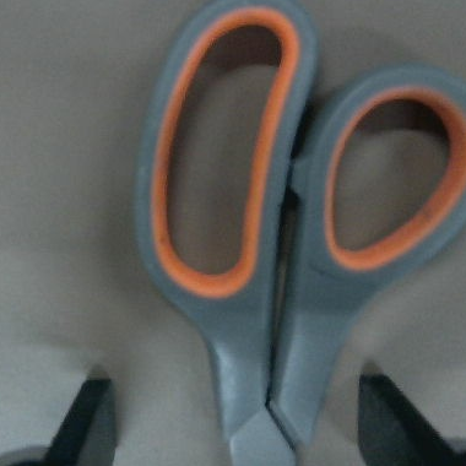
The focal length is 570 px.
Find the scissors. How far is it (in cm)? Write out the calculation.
Pixel: (270, 385)
Opposite edges: (140, 150), (370, 298)
Size in pixels = √((370 − 140)² + (298 − 150)²) = 274 px
Actual size ≈ 6.3 cm
Depth = focal length × actual size / size in pixels = 570 × 6.3 / 274 = 13.1 cm
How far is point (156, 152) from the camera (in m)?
0.131
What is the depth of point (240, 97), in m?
0.134
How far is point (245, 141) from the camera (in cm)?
13.6
